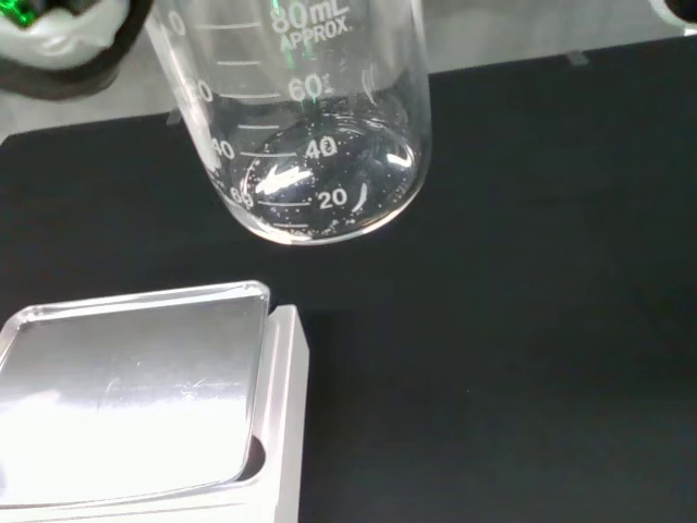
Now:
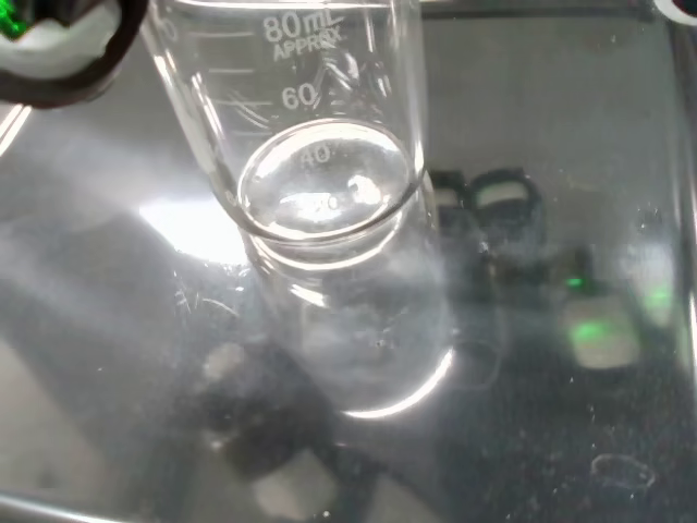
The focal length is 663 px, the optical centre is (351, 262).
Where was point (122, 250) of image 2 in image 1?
[49, 422]
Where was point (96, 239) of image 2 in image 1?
[37, 419]
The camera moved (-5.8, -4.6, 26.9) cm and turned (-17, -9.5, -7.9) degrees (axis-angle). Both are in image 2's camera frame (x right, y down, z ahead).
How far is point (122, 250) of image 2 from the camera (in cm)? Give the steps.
Match in image 1: (49, 422)
Lens distortion: small
Corrected for the turn = (49, 422) rotated by (17, 9.5, 7.9) degrees = (173, 187)
Shift in y = 187 - 250 = -63 px
Pixels from centre = 187 - 262 = -75 px
Depth = (focal length · move down - pixels from centre · move ahead) / shift = (663 · (-4.6) - (-75) · 26.9) / (-63) = (-3049.8 - (-2017.5)) / (-63) = -1032.3 / (-63) = 16.4 cm
